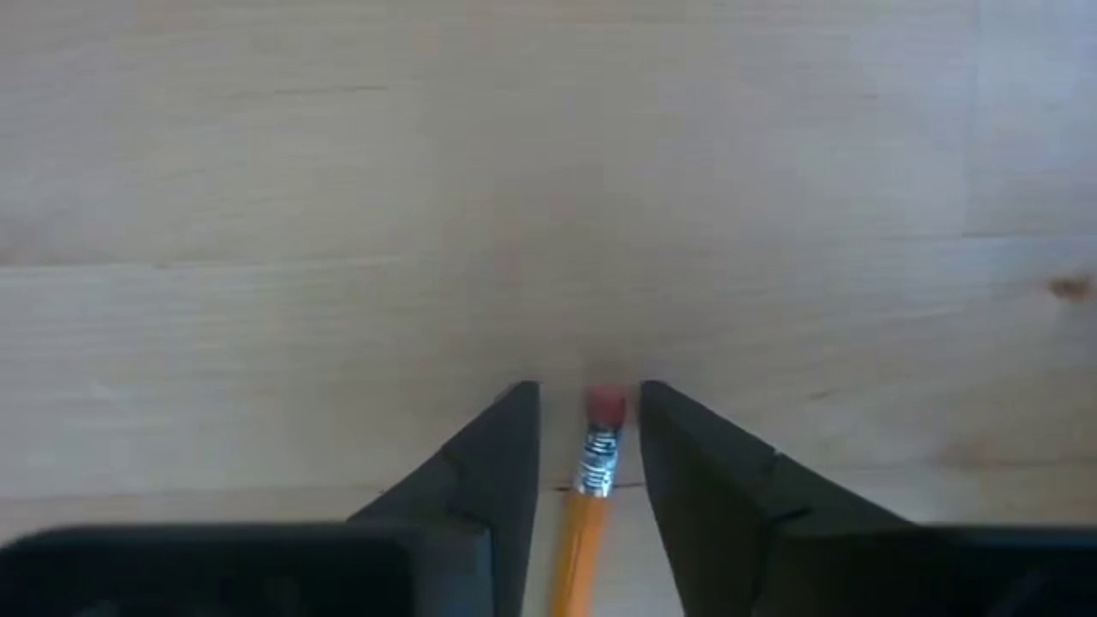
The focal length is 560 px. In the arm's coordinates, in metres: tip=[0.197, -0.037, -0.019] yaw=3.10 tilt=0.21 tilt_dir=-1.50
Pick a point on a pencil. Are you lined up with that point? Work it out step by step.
Pencil: at (590, 497)
Spot straight below the gripper: (601, 403)
Error right in the image ≈ -0.002 m
Error up in the image ≈ -0.016 m
Image right, in the arm's axes = (cos(yaw), sin(yaw)) = (cos(3.10), sin(3.10)) = (-0.999, 0.042)
Image up, in the arm's axes = (-sin(yaw), cos(yaw)) = (-0.042, -0.999)
Move = error right × image right + error up × image up = -0.002 × (-0.999, 0.042) + (-0.016) × (-0.042, -0.999) = (0.003, 0.016) m
Target = tip + move = (0.197, -0.037) + (0.003, 0.016) = (0.200, -0.021) m
Length of the move = √(0.003² + 0.016²) = 0.016 m
Lined up (within 0.02 m)? 0.016 < 0.02, so yes
